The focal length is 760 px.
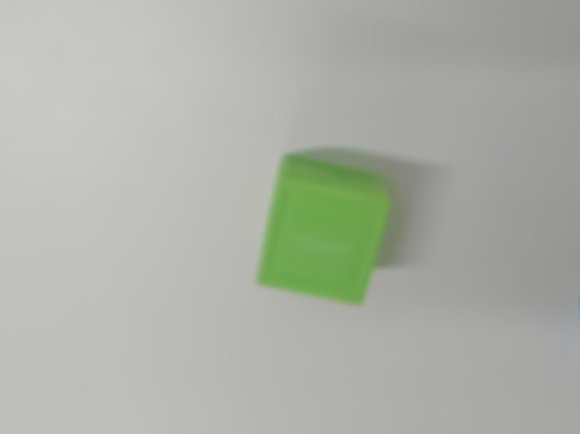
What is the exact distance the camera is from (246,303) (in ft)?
1.410

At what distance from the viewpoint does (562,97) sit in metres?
0.394

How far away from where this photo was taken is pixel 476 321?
427 mm

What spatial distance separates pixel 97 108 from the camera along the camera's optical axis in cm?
40.5

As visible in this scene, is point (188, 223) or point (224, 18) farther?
point (188, 223)

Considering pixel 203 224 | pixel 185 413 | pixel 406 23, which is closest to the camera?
pixel 406 23

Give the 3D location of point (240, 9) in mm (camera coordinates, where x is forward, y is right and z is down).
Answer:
(390, -25, -103)

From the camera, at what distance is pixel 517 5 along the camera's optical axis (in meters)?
0.384

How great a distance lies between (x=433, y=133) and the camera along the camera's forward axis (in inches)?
15.79

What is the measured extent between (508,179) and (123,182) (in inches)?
8.04

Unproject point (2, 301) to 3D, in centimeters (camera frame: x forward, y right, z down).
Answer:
(43.6, -16.3, 4.8)

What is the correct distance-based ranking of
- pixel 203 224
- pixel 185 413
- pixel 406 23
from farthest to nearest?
pixel 185 413, pixel 203 224, pixel 406 23

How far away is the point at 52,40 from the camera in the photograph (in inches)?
15.67

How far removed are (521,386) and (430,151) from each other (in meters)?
0.148

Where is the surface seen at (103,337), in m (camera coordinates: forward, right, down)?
(0.439, -0.107, 0.070)

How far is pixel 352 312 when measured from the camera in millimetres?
429

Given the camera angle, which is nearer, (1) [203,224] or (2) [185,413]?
(1) [203,224]

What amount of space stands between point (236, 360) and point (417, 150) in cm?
15.7

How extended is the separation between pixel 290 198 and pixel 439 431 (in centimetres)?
18.3

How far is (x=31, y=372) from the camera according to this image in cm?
44.7

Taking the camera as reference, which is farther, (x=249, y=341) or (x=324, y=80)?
(x=249, y=341)

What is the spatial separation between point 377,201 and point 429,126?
64mm

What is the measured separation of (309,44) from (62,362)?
0.228m
